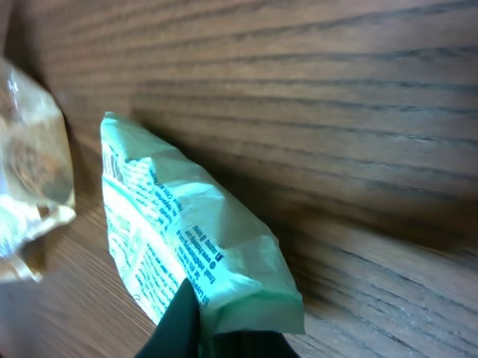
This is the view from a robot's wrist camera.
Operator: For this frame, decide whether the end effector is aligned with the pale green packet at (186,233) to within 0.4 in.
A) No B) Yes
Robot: A) No
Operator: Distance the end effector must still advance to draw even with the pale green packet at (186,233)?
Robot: 0.006 m.
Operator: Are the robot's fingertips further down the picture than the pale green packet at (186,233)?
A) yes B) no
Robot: A) yes
